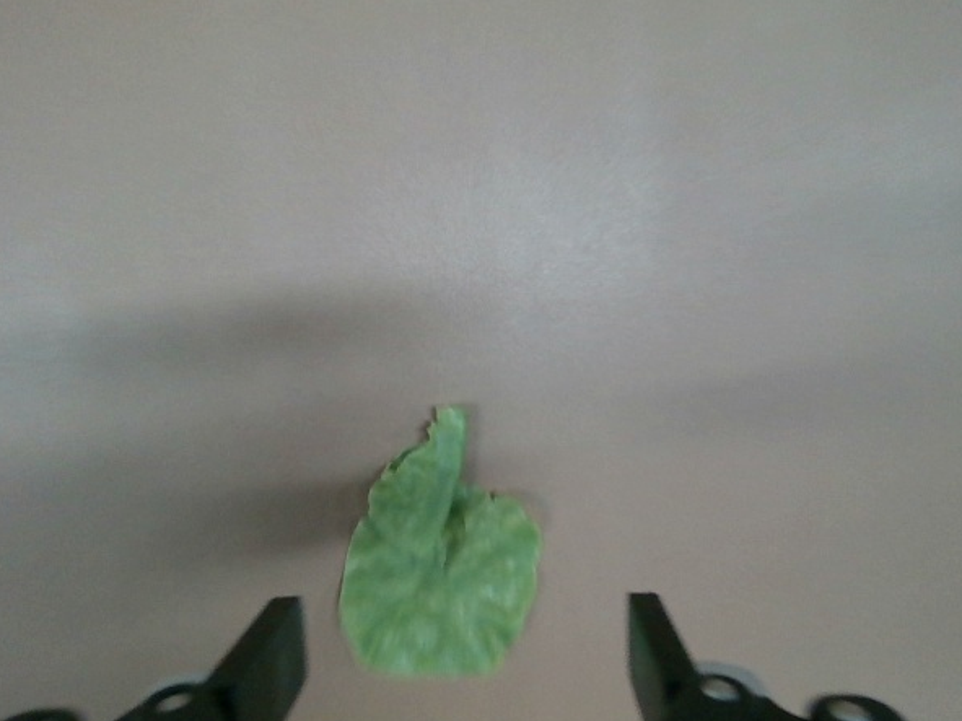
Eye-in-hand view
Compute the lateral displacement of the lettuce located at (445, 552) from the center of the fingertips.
Left by 0.8 inches.
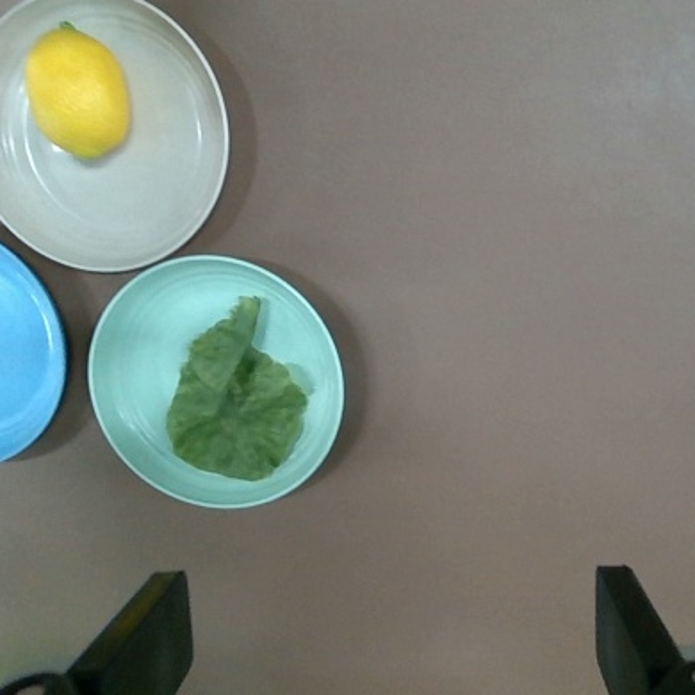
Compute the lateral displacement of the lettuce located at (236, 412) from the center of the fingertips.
Left by 5.6 inches.
